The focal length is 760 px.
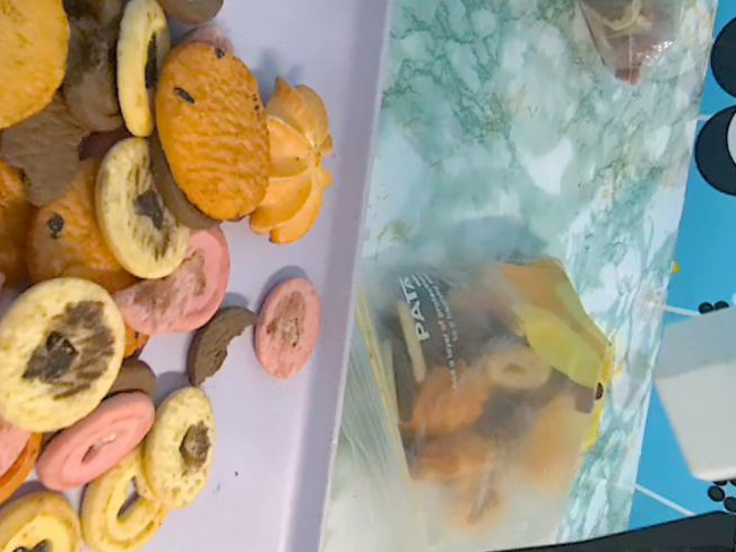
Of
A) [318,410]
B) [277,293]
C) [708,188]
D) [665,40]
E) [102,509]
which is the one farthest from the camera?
[708,188]

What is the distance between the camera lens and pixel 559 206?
471mm

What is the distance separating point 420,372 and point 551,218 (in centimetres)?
17.8

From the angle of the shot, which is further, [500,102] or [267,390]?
[500,102]

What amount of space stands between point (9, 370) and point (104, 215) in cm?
3.7

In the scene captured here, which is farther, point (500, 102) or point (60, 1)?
point (500, 102)

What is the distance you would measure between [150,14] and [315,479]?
0.171m

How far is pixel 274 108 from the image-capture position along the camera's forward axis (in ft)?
0.707

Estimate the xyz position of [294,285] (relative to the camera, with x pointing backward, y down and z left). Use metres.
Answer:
(-0.251, 0.002, 0.026)

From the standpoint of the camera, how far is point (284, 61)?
9.16 inches

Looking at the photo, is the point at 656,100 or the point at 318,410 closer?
the point at 318,410

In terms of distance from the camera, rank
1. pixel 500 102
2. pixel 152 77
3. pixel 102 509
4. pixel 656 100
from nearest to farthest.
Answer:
pixel 152 77 → pixel 102 509 → pixel 500 102 → pixel 656 100

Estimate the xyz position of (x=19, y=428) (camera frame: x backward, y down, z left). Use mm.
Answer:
(-148, 29, 72)

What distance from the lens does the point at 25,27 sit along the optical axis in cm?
14.0

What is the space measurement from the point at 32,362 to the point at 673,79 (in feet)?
1.924

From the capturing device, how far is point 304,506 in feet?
0.924

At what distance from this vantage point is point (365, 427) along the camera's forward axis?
322mm

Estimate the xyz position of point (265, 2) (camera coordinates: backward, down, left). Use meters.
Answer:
(-0.220, -0.076, 0.032)

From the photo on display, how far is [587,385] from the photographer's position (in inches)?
15.03

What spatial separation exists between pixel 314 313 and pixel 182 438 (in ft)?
0.224

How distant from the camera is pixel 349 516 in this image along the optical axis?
32.5 centimetres

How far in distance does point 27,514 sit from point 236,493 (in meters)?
0.088

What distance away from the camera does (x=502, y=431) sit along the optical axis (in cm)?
35.4
